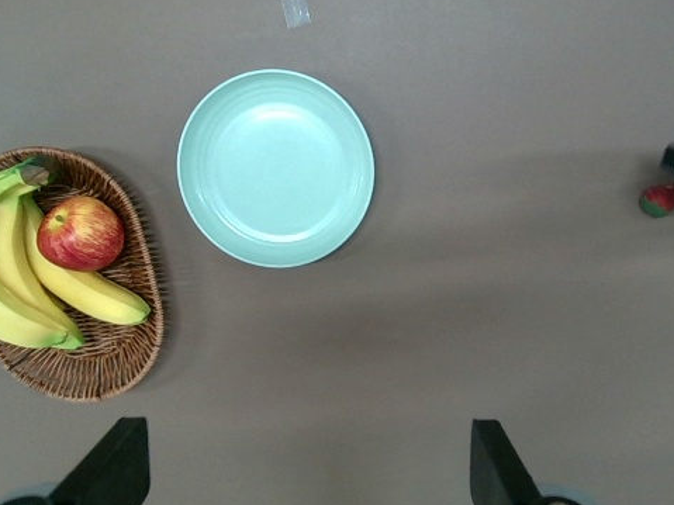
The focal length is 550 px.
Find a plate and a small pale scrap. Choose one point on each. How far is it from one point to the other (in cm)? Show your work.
Plate: pixel (273, 166), depth: about 56.1 cm
Small pale scrap: pixel (296, 11), depth: about 53.5 cm
Offset in the image plane: about 15.2 cm
Depth offset = 56.1 - 53.5 = 2.6 cm
Straight-line distance = sqrt(offset in the image plane^2 + depth offset^2) = sqrt(15.2^2 + 2.6^2) = 15.4 cm
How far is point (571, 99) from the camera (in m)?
0.537
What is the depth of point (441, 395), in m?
0.607
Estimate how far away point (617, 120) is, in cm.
53.9
